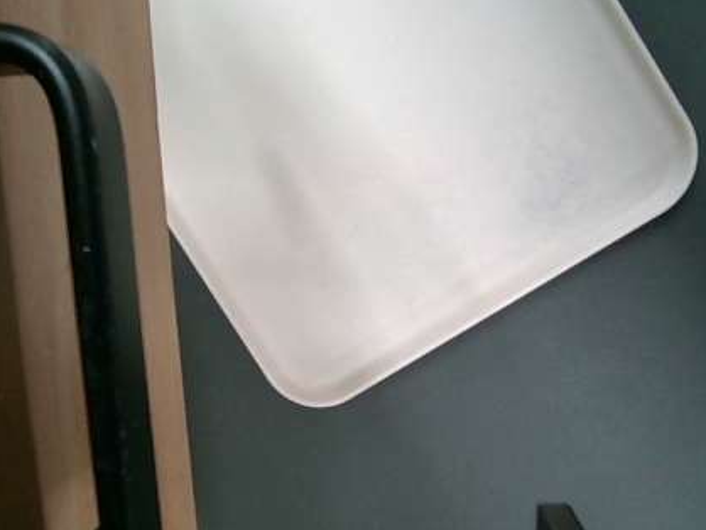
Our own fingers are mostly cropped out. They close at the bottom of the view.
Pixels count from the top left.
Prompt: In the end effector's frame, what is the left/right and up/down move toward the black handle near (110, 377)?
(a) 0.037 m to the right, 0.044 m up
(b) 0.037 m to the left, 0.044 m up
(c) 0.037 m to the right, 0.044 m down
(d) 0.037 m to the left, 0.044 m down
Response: b

